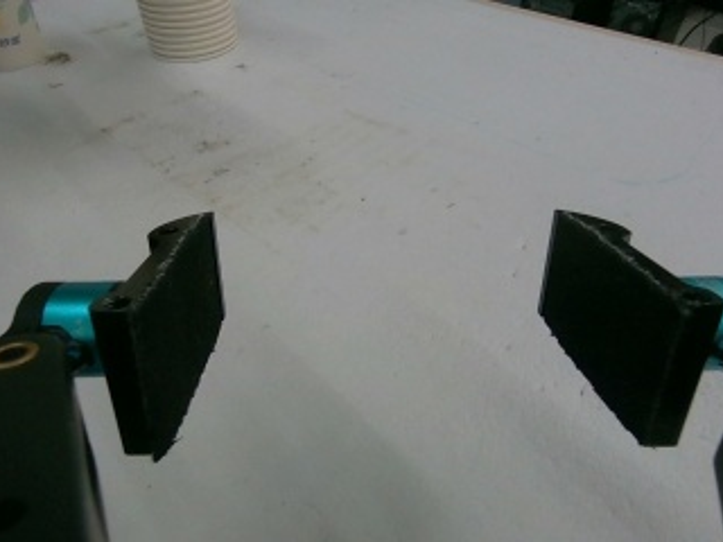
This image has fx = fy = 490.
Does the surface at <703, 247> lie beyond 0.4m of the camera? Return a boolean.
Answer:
False
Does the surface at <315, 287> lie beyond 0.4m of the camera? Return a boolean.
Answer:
False
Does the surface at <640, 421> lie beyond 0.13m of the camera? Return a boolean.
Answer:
False
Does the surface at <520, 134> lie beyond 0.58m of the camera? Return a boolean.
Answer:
False
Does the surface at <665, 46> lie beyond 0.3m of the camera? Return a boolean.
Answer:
True
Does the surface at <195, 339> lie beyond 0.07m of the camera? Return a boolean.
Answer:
True
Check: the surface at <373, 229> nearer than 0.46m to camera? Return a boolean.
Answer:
True
